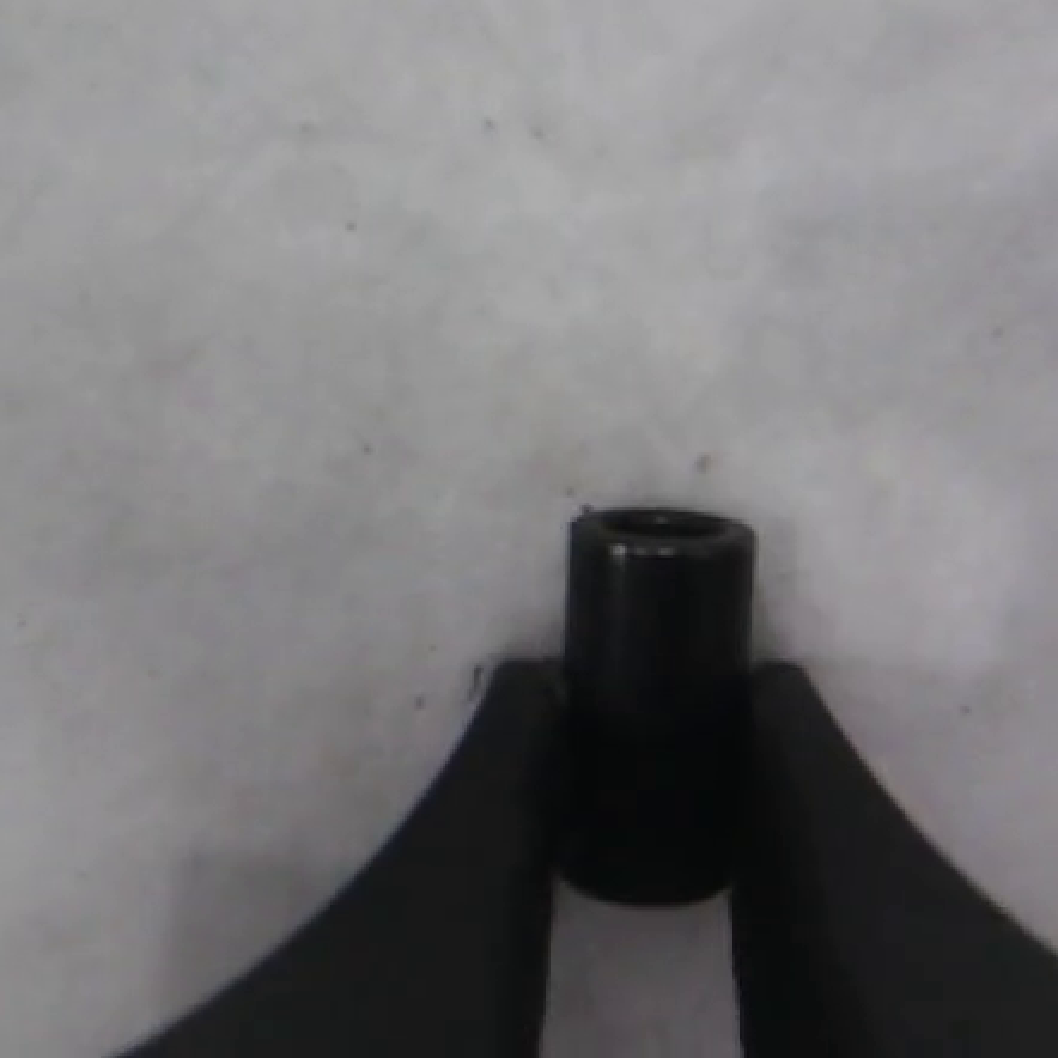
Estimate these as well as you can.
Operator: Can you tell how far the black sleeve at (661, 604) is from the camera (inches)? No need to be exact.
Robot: roughly 4 inches
